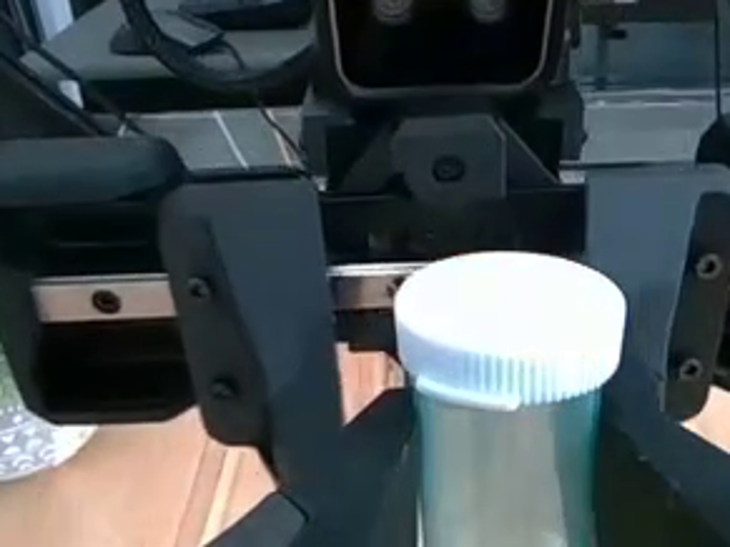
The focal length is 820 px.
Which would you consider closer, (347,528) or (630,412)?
(347,528)

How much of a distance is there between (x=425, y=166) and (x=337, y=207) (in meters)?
0.017

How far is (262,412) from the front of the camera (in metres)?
0.130

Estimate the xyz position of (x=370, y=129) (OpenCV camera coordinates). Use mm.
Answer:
(1, -27, 152)

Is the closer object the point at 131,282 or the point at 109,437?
the point at 131,282

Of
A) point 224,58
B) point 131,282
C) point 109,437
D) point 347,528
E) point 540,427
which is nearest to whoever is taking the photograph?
point 347,528

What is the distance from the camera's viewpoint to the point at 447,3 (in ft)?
0.473

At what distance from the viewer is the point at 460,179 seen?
0.465ft

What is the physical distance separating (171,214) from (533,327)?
0.069 meters

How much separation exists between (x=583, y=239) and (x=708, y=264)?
0.022 meters

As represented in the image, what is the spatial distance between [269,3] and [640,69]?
2633 mm

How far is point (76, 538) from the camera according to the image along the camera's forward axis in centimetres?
36.9

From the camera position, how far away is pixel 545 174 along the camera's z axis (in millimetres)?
147

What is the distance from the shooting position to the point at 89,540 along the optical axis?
14.45 inches

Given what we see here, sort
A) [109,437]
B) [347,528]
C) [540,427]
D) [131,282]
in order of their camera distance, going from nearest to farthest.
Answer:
[347,528], [540,427], [131,282], [109,437]

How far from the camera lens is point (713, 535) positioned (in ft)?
0.209

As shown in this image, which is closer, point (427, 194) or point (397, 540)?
point (397, 540)

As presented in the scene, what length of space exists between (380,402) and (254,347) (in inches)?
1.40

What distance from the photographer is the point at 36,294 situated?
0.152 metres

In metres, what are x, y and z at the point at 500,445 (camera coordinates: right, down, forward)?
(0.016, 0.019, 0.091)

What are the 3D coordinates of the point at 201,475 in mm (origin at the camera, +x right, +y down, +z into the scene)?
(-77, 97, 398)

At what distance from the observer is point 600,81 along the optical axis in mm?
3250

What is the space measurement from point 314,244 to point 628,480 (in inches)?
2.80
